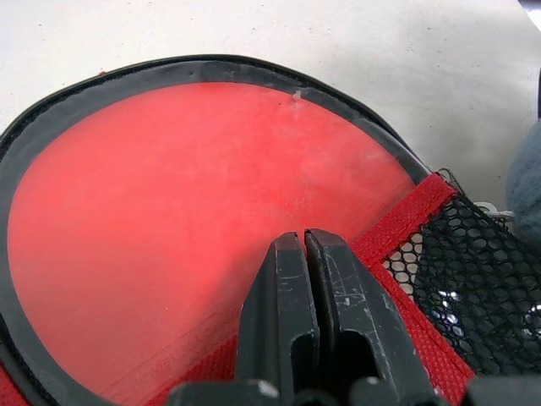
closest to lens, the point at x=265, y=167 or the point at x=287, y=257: point at x=287, y=257
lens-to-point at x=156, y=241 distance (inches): 4.0
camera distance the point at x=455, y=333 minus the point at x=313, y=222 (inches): -0.9
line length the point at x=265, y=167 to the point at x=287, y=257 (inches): 2.2
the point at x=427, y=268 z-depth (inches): 3.9
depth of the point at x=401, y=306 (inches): 3.5
